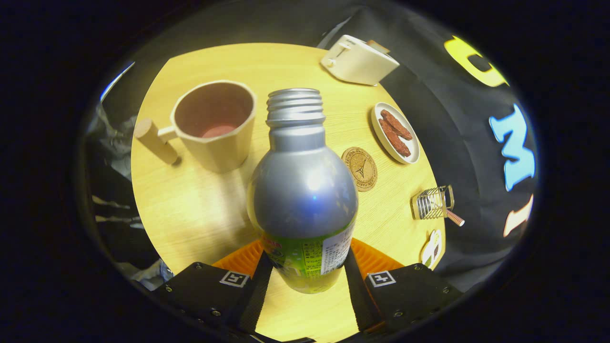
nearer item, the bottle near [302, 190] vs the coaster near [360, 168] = bottle
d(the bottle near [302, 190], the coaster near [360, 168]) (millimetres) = 263
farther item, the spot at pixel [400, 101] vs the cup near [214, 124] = spot at pixel [400, 101]
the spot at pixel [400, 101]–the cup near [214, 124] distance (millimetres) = 723
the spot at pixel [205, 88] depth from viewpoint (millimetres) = 120
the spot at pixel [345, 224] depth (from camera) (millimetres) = 77
